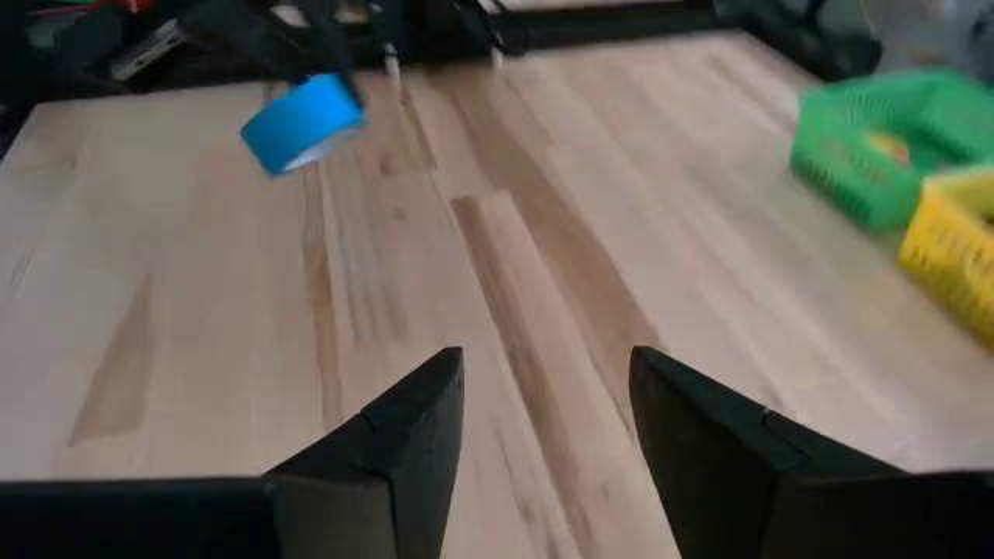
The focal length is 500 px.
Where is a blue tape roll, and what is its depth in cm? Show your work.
Location: (295, 129)
Edge pixels: (258, 158), (346, 92)
Span in the image = √((346 - 258)² + (158 - 92)²) = 110 px
Actual span ≈ 5.7 cm
Distance = focal length · actual span / span in the image = 500 · 5.7 / 110 = 25.9 cm
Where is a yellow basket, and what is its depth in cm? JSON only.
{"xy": [948, 249], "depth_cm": 29.7}
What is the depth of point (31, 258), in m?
0.313
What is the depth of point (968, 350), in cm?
28.8
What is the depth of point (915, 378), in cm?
27.4
